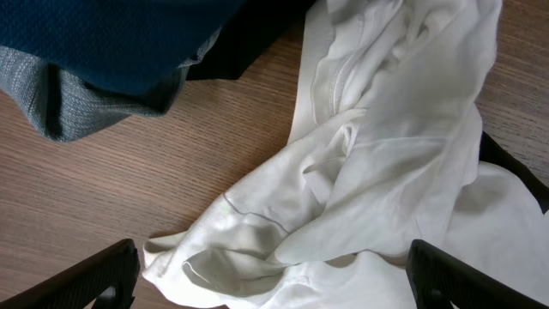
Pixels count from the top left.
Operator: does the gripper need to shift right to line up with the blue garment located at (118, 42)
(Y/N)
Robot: N
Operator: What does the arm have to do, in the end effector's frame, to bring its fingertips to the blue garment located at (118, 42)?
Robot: 4.4 cm to the left, 6.6 cm up, 1.6 cm forward
